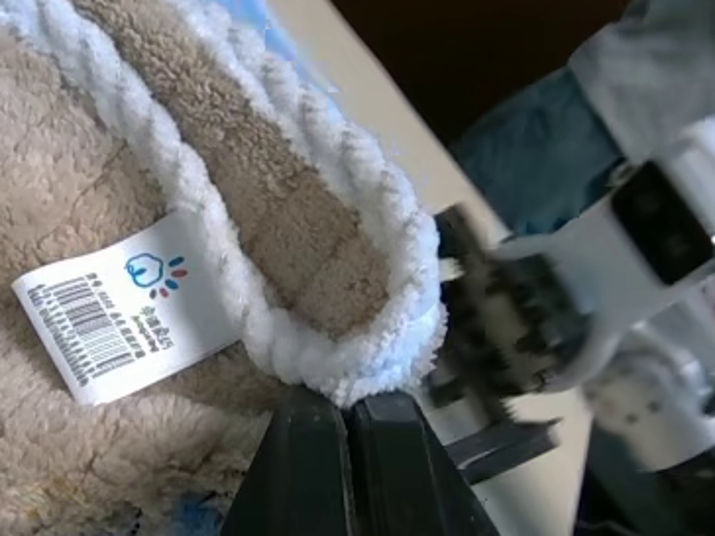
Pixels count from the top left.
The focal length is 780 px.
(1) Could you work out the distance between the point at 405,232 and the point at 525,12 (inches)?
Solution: roughly 64.1 in
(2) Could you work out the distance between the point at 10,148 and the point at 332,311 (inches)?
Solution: roughly 3.2 in
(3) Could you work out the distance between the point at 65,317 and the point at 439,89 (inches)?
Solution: roughly 66.3 in
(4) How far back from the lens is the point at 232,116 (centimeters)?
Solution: roughly 17.1 cm
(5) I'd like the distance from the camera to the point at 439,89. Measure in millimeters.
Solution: roughly 1784 mm
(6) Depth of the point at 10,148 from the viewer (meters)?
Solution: roughly 0.170 m
